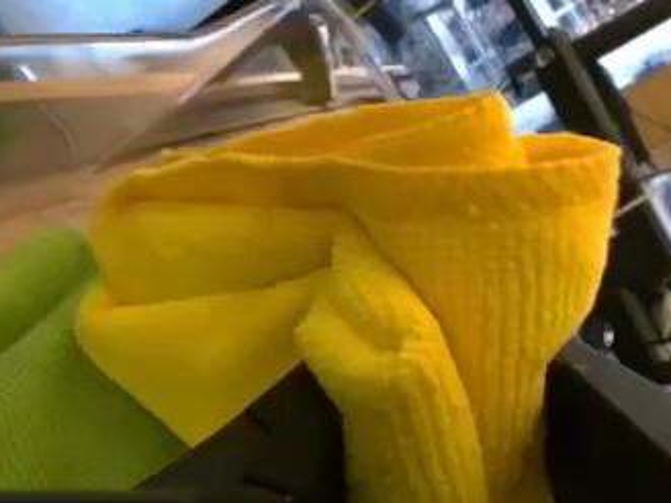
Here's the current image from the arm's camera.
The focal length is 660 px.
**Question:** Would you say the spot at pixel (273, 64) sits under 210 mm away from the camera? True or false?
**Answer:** False.

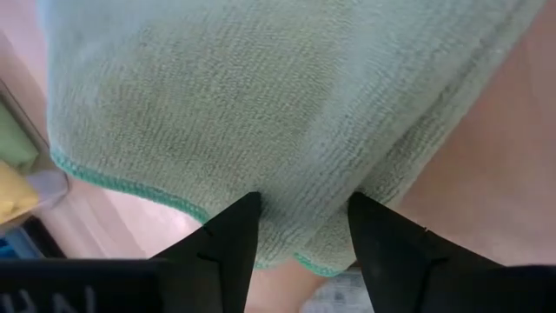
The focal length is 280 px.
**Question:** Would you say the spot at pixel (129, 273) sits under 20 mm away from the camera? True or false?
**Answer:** False.

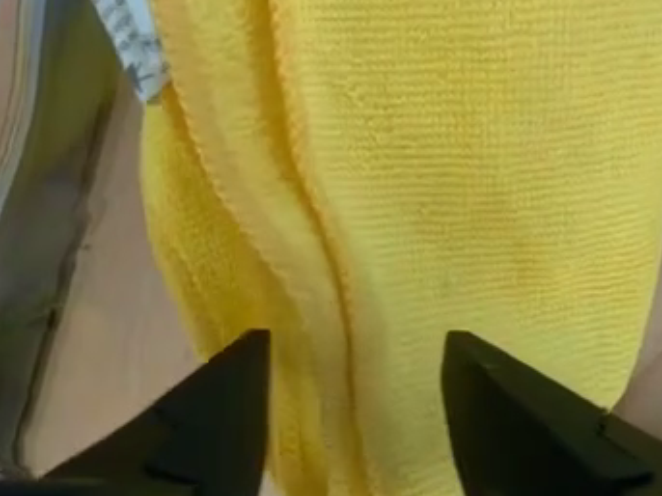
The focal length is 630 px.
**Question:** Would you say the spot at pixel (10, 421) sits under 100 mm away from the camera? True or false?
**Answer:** False.

